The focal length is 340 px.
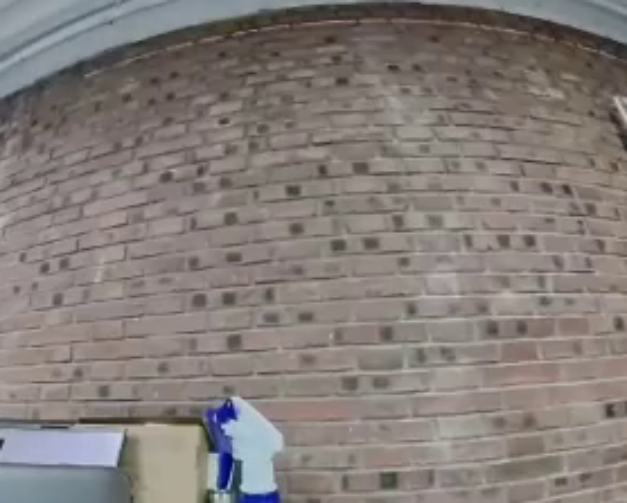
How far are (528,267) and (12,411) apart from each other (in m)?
1.54

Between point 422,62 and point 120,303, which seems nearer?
point 120,303

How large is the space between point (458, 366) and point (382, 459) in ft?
0.94

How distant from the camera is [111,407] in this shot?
2.338ft

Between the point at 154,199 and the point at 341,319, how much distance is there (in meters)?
0.63

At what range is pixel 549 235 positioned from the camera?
92.2cm

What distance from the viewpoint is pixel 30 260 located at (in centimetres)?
87.8

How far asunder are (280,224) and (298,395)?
0.44 m

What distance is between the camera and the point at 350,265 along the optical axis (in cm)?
87.0

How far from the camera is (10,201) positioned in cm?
97.0

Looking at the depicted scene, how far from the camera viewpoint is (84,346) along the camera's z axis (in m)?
0.78

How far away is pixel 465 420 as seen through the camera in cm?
72.7

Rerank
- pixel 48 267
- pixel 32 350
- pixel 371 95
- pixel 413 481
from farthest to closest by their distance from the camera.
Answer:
pixel 371 95 → pixel 48 267 → pixel 32 350 → pixel 413 481

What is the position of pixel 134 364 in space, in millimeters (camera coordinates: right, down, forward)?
(-459, 276, 760)

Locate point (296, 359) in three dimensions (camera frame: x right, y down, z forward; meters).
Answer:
(-0.035, 0.252, 0.776)

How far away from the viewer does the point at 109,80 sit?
116.3 centimetres

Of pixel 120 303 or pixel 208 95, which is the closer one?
pixel 120 303
